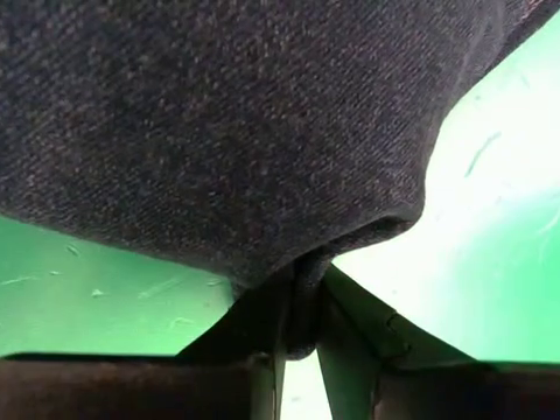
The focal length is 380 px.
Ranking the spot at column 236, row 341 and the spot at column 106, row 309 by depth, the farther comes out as the spot at column 106, row 309.
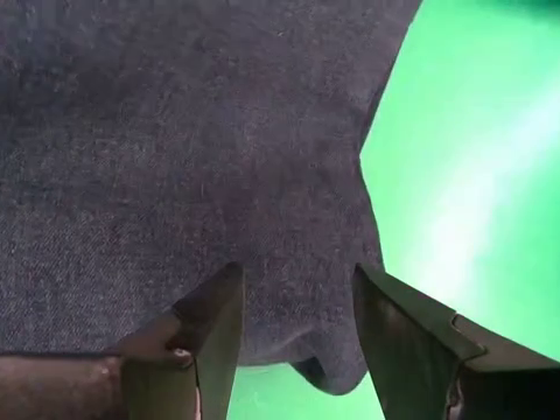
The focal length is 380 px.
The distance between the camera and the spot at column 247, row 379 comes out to 17.4 cm.
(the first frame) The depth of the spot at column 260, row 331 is 6.5 cm.
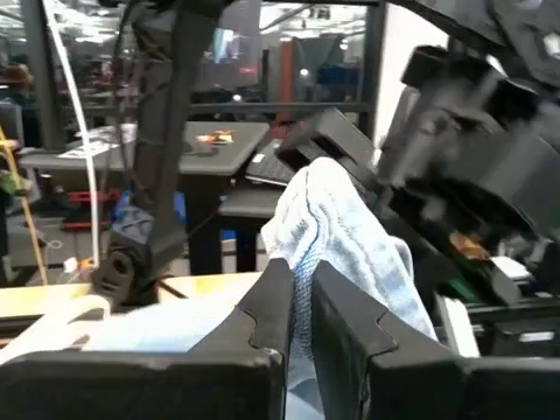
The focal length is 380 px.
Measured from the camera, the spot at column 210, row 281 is 58.9 cm away.
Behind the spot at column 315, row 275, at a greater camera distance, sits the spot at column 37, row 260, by 207.2 cm.
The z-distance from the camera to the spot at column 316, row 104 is 357.6 cm.
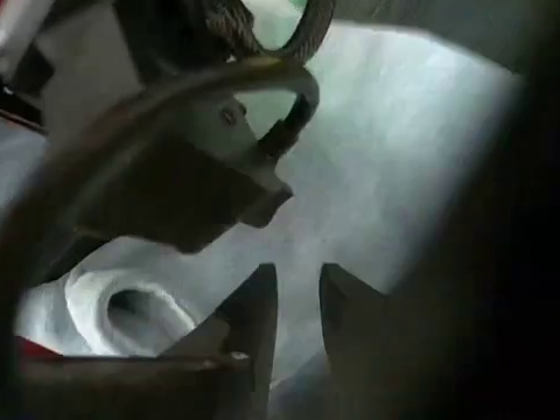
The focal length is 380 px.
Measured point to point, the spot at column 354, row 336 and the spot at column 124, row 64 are 7.8 cm apart.
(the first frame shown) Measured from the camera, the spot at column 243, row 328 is 6.6 cm away.
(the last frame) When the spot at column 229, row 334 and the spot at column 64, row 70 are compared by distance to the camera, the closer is the spot at column 229, row 334.
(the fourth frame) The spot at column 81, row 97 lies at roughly 8.7 cm from the camera.
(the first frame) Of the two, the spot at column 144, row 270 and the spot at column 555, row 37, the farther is the spot at column 555, row 37.
